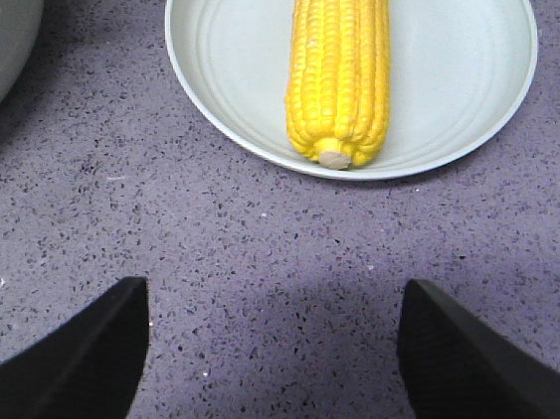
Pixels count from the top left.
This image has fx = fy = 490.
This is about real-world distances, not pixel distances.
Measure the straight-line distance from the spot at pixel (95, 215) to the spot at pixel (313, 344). ~11.9 cm.
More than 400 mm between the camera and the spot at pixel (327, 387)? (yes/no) No.
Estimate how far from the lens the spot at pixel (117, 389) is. ~9.6 cm.
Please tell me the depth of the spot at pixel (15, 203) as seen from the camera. ~24.0 cm.
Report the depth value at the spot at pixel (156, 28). ~28.4 cm.
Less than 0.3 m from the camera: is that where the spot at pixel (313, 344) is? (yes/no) Yes.
